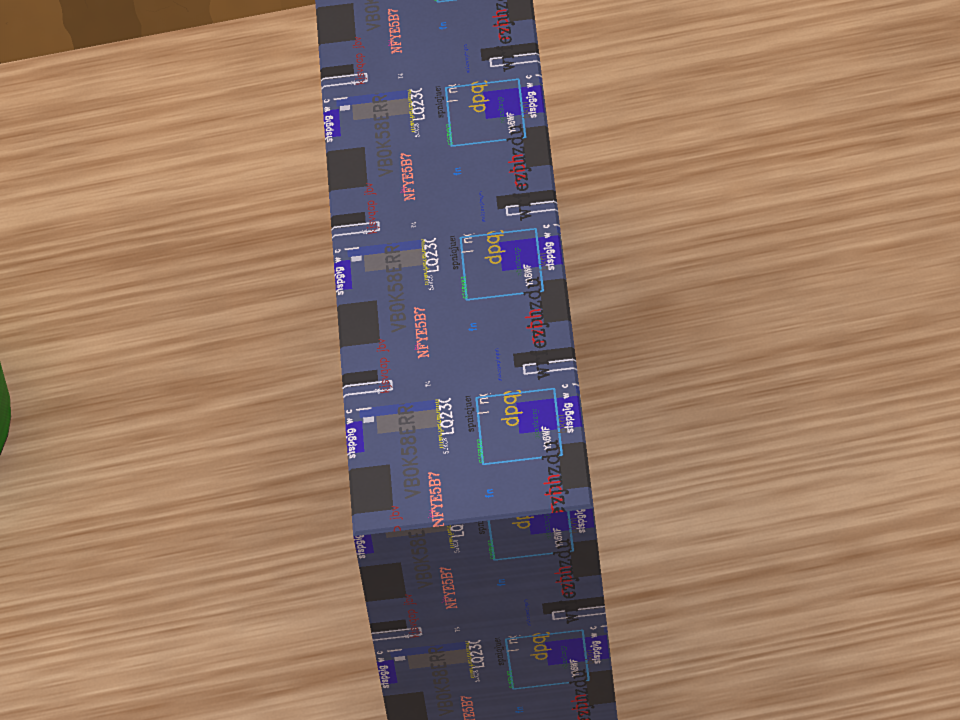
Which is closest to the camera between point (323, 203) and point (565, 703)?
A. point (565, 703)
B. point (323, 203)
A

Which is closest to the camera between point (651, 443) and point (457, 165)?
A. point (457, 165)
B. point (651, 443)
A

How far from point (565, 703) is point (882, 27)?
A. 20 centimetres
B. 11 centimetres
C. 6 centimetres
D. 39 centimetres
D

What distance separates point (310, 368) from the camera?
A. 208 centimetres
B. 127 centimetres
B

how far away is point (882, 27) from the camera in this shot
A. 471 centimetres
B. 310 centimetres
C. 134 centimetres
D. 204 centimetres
C

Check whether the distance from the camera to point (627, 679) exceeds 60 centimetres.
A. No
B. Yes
B

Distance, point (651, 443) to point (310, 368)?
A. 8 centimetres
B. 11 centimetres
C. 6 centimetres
B

